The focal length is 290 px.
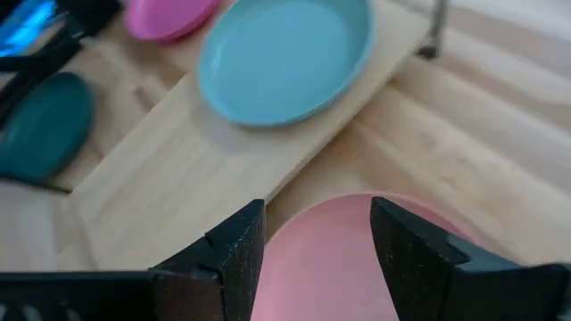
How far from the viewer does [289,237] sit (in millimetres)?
278

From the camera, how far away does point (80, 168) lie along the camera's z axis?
44.0 centimetres

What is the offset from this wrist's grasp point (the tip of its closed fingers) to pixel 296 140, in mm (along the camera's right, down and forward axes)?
(-6, -39, 166)

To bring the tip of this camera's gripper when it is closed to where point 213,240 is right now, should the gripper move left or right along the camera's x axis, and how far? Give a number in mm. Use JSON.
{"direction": "left", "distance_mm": 30}

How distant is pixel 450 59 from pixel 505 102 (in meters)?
0.069

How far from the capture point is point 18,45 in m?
0.652

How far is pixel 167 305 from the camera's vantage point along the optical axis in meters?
0.039

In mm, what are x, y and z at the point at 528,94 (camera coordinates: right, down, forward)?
(215, -62, 261)

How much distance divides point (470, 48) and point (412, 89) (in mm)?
70

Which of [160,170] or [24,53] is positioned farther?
[24,53]

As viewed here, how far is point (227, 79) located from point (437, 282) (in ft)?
0.989

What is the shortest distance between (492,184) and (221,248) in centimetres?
26.2

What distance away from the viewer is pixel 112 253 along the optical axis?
301mm

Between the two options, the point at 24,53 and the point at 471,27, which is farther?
the point at 24,53

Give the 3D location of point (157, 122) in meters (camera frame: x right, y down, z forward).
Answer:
(-0.161, -0.047, 0.347)

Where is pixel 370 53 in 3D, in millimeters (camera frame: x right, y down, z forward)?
(75, -103, 276)

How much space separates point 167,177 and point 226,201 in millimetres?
82

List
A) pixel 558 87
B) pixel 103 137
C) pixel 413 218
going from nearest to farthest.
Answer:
1. pixel 413 218
2. pixel 558 87
3. pixel 103 137

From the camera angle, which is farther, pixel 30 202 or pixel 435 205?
pixel 30 202

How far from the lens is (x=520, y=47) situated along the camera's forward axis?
276mm

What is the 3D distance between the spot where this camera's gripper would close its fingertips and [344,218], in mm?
172

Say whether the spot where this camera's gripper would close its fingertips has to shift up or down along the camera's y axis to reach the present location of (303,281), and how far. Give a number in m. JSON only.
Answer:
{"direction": "down", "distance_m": 0.093}

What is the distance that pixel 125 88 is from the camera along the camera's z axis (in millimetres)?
472

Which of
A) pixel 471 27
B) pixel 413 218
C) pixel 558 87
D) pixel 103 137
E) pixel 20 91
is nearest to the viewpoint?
pixel 413 218

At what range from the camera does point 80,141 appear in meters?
0.448

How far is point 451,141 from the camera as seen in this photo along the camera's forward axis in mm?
269

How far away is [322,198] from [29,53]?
0.718 metres
